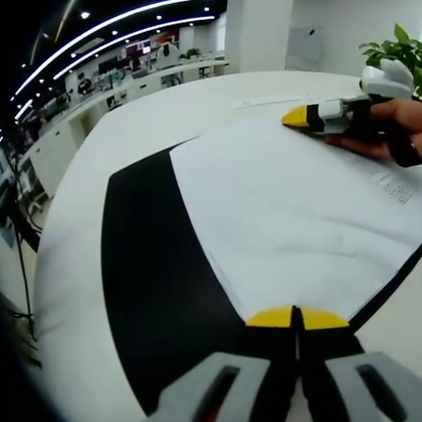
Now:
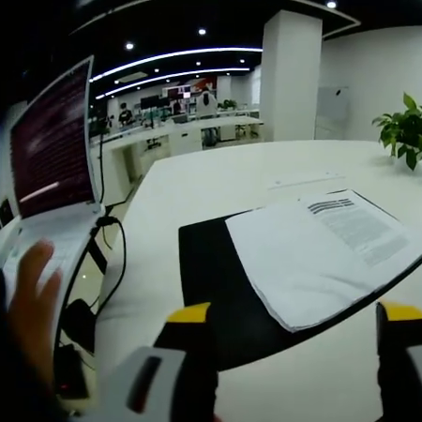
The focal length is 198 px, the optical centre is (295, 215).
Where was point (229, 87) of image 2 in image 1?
[192, 38]
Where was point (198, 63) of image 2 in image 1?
[158, 17]
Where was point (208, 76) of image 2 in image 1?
[170, 29]
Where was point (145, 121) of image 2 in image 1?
[105, 86]
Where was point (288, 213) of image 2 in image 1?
[261, 131]
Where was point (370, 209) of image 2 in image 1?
hidden
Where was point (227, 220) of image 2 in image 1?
[172, 151]
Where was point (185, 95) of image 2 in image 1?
[144, 50]
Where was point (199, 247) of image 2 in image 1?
[129, 198]
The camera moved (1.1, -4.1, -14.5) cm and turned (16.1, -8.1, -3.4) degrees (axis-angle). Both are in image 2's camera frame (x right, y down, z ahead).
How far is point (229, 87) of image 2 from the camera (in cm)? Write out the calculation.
Same point in image 1: (192, 38)
Lens distortion: too large to triangulate
Depth ≈ 609.5 cm
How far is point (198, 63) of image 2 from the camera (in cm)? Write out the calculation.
Same point in image 1: (158, 17)
Lens distortion: too large to triangulate
Depth ≈ 442.4 cm
